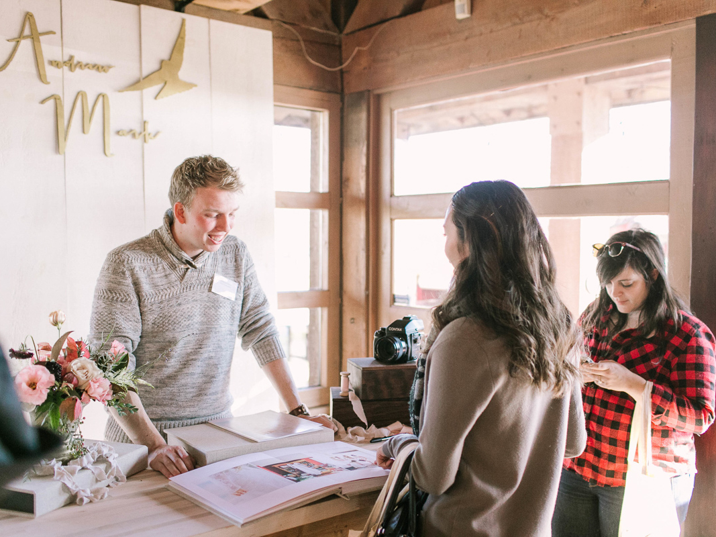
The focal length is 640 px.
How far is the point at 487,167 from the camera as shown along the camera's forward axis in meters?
3.16

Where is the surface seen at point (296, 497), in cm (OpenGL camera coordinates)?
(-13, -48, -134)

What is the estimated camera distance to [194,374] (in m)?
2.09

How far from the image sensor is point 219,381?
2166mm

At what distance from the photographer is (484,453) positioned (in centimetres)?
126

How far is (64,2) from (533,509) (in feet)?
8.46

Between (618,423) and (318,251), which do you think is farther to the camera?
(318,251)

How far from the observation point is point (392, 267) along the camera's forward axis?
11.9 feet

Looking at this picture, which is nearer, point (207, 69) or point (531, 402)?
point (531, 402)

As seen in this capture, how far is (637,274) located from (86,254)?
216 centimetres

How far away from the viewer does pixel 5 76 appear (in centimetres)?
250

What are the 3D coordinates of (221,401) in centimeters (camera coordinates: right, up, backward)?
(-46, -45, -219)

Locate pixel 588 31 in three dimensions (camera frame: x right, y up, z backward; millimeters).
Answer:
(928, 957, -2602)

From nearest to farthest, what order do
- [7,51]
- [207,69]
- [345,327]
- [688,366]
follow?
[688,366] < [7,51] < [207,69] < [345,327]

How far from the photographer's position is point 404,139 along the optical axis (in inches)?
141

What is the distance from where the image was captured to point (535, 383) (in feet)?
4.08

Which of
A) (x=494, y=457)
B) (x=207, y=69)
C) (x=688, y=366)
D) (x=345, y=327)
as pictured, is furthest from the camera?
(x=345, y=327)

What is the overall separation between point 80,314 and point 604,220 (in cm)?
224

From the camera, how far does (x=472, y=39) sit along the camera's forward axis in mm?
3034

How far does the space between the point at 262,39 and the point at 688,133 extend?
2029 millimetres

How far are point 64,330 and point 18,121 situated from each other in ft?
2.86

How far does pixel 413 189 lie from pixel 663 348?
1.78 meters

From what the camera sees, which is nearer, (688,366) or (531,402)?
(531,402)
